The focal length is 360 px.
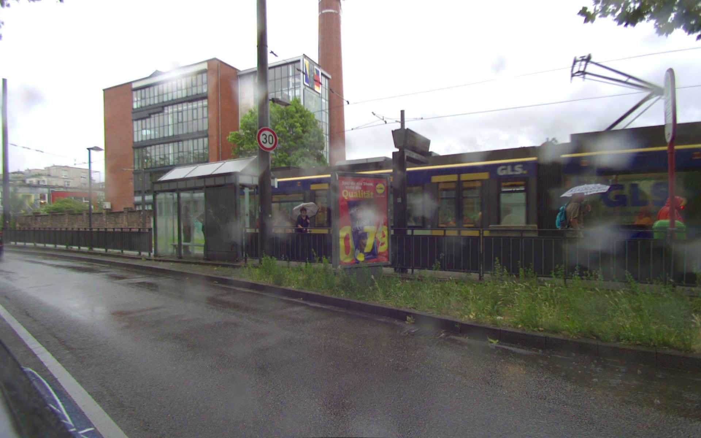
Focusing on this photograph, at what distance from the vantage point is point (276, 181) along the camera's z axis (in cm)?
1201

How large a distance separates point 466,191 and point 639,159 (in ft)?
12.2

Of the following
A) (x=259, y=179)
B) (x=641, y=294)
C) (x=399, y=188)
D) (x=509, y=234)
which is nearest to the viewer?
(x=641, y=294)

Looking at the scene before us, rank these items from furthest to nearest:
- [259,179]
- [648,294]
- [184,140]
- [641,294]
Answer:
[184,140] > [259,179] > [641,294] > [648,294]

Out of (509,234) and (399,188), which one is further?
(399,188)

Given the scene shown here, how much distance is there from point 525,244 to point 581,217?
4.17 feet

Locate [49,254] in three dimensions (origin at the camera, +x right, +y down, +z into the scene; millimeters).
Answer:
(-14010, 1696, 17236)

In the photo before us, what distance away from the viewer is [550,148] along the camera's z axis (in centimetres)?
903

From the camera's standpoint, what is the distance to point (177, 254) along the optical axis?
12.9 metres

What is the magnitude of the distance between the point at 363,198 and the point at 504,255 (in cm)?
289

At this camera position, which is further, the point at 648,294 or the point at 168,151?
the point at 168,151

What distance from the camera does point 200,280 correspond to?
9324mm

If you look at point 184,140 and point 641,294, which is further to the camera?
point 184,140

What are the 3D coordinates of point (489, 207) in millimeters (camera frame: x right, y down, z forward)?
(3778, -270, 9539)

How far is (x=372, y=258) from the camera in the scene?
7.46 m

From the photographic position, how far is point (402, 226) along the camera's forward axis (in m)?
8.07

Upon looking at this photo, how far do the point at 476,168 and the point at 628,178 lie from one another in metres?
3.26

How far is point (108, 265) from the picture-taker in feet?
43.1

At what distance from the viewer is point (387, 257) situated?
7.61m

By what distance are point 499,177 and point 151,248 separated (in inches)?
453

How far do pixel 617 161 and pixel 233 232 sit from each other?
384 inches

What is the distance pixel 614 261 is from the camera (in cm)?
612

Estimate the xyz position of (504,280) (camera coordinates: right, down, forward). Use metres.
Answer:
(2.69, 1.03, 6.14)
